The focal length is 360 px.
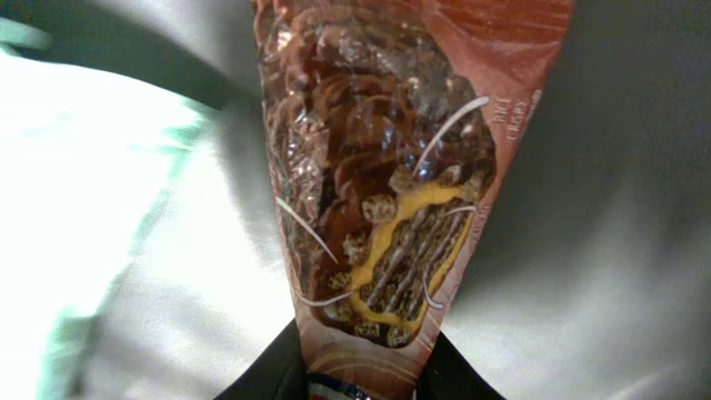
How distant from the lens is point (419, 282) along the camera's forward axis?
0.205 ft

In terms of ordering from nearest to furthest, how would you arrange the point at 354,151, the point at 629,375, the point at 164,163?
the point at 354,151
the point at 164,163
the point at 629,375

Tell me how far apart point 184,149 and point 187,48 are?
21mm

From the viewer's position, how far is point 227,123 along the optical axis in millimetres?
74

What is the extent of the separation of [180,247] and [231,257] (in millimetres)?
13

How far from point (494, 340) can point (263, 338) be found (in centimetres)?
6.5

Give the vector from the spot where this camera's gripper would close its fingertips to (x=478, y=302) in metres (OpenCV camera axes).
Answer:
(0.032, -0.007, -0.002)

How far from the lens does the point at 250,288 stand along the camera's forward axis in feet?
0.314

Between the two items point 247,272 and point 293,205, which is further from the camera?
point 247,272

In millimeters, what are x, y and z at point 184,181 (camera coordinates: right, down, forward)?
(-39, -4, 81)

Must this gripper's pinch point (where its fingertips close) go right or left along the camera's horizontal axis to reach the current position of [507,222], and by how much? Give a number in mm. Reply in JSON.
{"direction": "right", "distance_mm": 35}

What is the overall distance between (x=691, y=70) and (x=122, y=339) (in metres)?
0.154

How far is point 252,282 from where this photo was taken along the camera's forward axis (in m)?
0.095

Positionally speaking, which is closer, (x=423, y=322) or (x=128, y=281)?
(x=423, y=322)

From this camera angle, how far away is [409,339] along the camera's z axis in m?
0.066

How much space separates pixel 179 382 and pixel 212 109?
0.095 m

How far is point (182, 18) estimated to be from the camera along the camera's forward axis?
6.5cm

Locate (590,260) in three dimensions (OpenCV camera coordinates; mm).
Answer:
(55, 14, 85)

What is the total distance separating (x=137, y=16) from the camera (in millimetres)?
66

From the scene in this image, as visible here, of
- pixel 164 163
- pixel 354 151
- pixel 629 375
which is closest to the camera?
pixel 354 151

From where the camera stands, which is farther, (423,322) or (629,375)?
(629,375)

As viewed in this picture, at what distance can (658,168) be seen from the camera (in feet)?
0.242

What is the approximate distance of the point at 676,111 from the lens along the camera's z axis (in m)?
0.068

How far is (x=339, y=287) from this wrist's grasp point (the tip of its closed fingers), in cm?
3.8

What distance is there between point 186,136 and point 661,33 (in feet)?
0.301

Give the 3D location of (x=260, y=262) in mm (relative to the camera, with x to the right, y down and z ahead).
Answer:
(-25, 16, 91)

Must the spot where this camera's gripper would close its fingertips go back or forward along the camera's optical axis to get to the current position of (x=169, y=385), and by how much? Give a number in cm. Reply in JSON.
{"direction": "forward", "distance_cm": 2.3}
